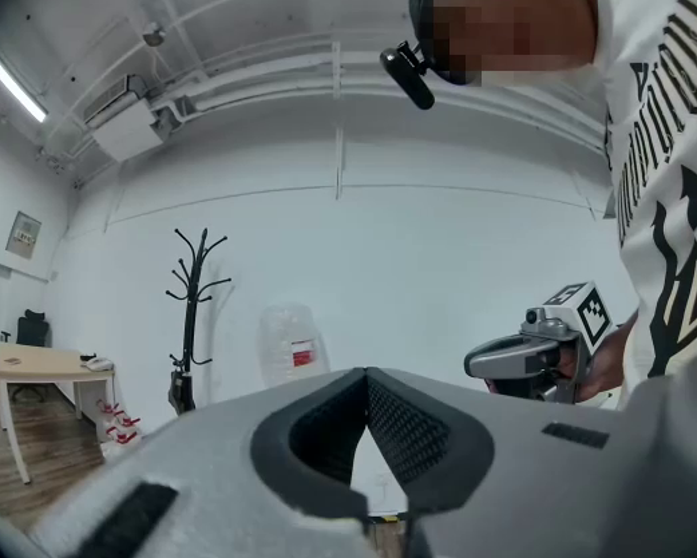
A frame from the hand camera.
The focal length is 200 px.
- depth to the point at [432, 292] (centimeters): 107.3
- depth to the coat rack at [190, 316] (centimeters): 90.4
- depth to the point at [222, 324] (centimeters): 111.6
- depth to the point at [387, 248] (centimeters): 115.7
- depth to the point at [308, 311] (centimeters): 96.2
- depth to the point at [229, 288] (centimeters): 116.9
